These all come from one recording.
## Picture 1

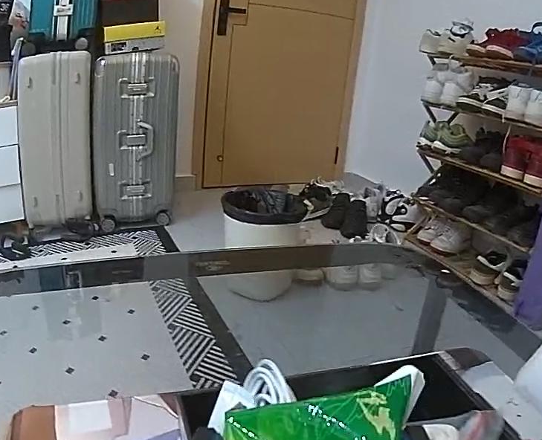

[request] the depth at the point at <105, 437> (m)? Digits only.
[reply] 0.28
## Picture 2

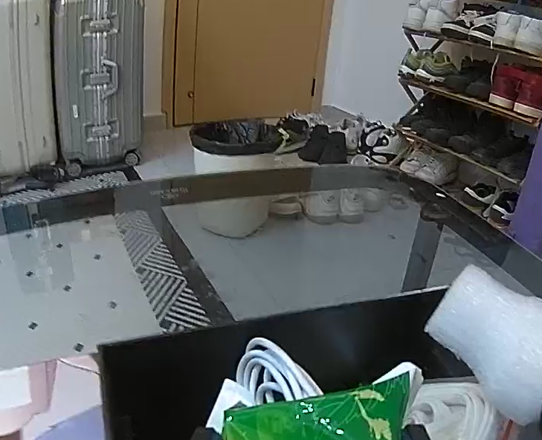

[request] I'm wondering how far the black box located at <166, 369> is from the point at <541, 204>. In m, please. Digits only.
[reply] 1.42
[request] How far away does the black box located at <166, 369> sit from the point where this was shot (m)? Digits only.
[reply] 0.17
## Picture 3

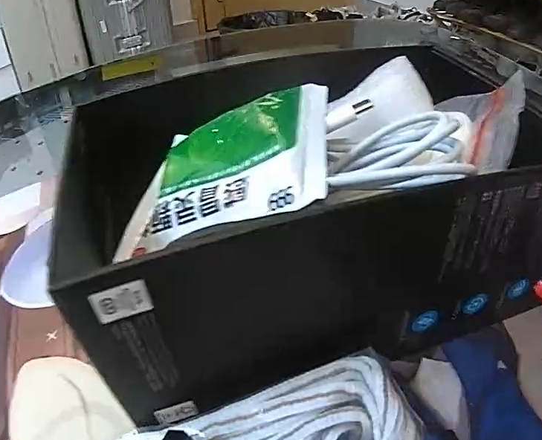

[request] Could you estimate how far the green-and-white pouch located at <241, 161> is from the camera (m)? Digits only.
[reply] 0.14
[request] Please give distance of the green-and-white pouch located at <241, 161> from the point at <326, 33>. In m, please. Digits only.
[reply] 0.48
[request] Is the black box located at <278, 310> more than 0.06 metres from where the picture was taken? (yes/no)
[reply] Yes
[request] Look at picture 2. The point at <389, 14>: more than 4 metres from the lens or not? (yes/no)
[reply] No
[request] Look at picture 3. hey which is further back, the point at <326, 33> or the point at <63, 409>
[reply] point at <326, 33>
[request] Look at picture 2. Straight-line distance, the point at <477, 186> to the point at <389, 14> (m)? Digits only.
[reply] 1.07
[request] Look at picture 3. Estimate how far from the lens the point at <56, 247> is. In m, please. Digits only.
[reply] 0.10
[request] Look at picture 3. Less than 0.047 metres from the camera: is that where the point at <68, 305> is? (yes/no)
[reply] No
